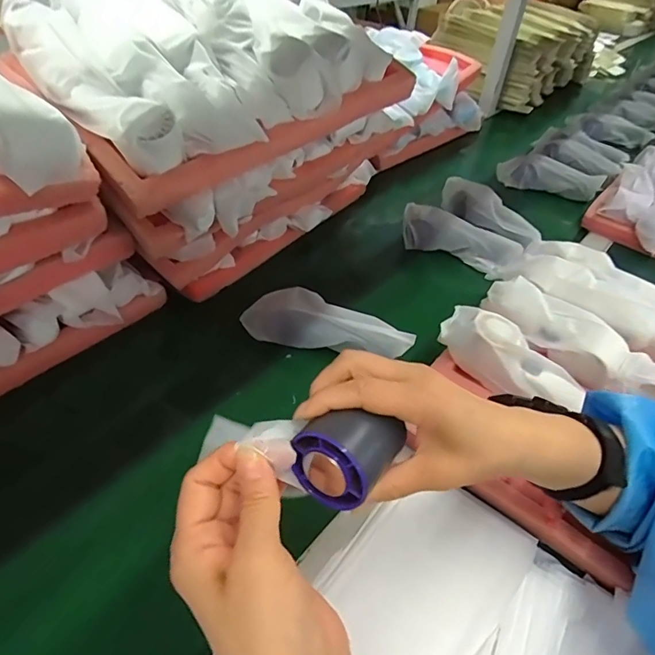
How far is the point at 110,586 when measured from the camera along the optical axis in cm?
45.5

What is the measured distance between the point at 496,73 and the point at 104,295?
3.733 feet

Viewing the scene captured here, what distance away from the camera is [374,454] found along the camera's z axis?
0.286m

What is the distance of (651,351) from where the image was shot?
21.14 inches

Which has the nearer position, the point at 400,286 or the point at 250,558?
the point at 250,558

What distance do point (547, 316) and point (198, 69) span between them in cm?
47.9

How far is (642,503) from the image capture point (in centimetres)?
33.0

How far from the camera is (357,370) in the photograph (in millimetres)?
286

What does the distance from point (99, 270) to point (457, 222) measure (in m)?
0.507

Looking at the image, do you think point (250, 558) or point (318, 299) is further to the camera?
point (318, 299)

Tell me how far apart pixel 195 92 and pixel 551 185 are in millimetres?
731

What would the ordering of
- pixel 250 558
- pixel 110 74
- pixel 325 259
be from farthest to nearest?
pixel 325 259, pixel 110 74, pixel 250 558

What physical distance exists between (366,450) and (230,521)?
0.091 meters

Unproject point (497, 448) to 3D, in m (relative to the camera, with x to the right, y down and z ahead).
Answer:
(0.103, 0.073, 0.277)

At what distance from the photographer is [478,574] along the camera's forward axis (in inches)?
14.83

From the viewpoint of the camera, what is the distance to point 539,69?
4.019ft

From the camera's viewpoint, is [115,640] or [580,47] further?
[580,47]

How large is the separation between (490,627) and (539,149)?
3.303ft

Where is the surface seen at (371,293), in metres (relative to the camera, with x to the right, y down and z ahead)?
(0.078, -0.061, 0.813)

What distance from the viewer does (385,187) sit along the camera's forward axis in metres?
0.997

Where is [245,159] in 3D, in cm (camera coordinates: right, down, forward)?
(-9.2, -18.7, 50.9)

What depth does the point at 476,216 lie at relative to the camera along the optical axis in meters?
0.783

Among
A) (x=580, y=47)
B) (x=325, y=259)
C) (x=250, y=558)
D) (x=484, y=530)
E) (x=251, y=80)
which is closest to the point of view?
(x=250, y=558)
